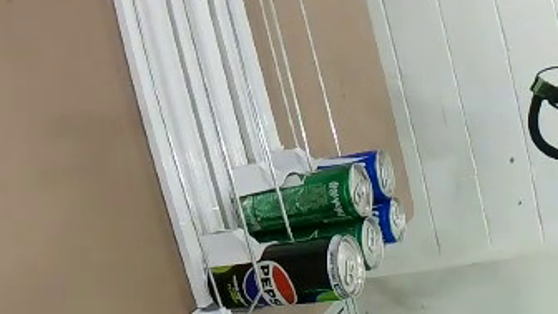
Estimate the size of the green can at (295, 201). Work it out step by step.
Physical span ~ 12.9 cm
Edge pixels: (243, 210), (371, 189)
Span in the image = sqrt((371 - 243)**2 + (210 - 189)**2) = 130 px
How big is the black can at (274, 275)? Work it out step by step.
Physical span ~ 13.8 cm
Edge pixels: (213, 285), (364, 263)
Span in the image = sqrt((364 - 213)**2 + (285 - 263)**2) = 153 px
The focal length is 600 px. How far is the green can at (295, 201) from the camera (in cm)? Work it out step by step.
Distance = focal length * physical span / span in the image = 600 * 12.9 / 130 = 59.5 cm
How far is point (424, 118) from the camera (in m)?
2.082
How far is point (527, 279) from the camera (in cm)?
209.0
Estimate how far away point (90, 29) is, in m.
0.445
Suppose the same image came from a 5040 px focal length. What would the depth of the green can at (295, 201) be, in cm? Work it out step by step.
Distance = focal length * physical span / span in the image = 5040 * 12.9 / 130 = 500.1 cm
